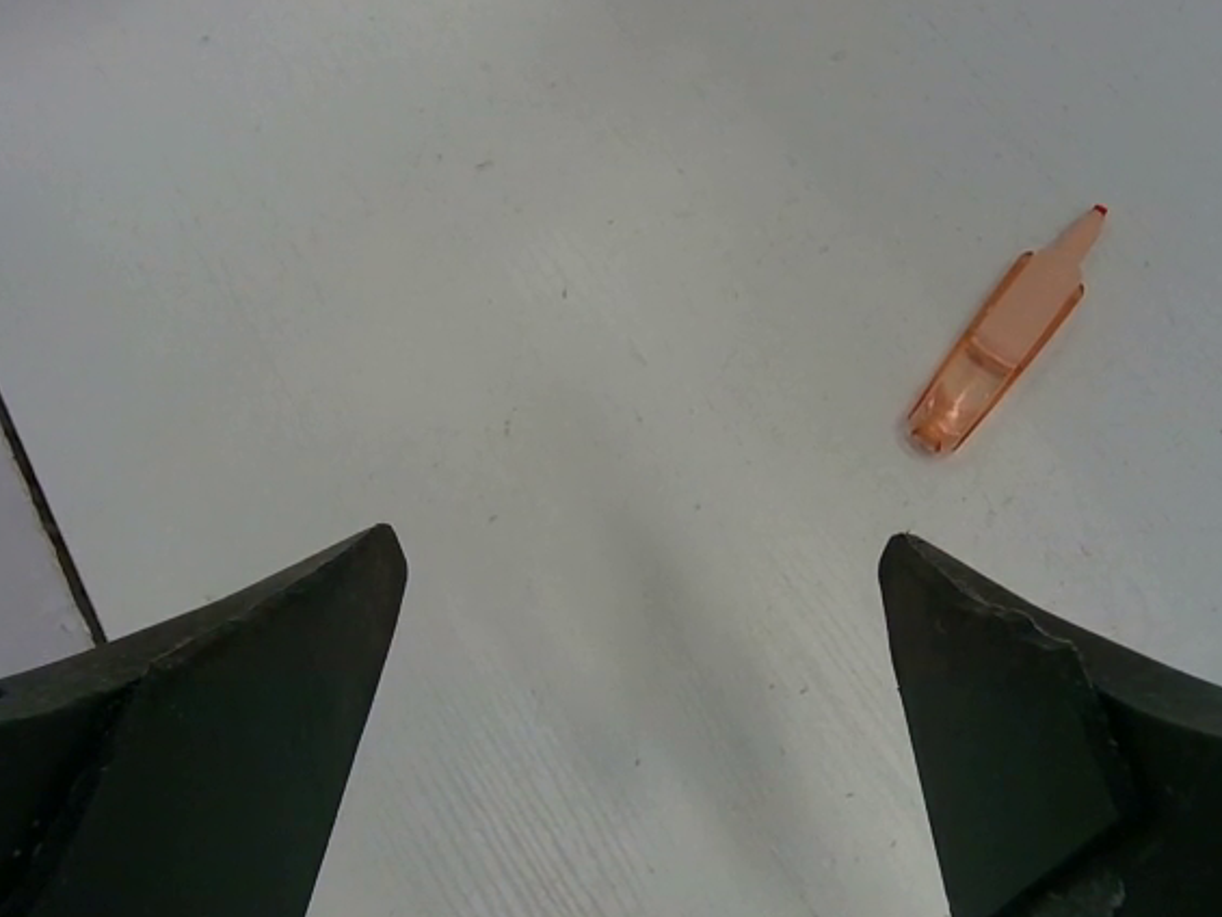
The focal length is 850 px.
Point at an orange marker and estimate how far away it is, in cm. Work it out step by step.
Position in the image: (1037, 295)
Opposite edges: (984, 305), (1040, 349)
Size in the image = √((1040 - 984)² + (349 - 305)²) = 71 px
True size ≈ 2.5 cm
Distance from the camera = focal length × true size / size in the image = 850 × 2.5 / 71 = 29.9 cm
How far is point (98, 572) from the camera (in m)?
0.299
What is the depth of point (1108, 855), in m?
0.075
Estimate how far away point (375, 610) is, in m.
0.139
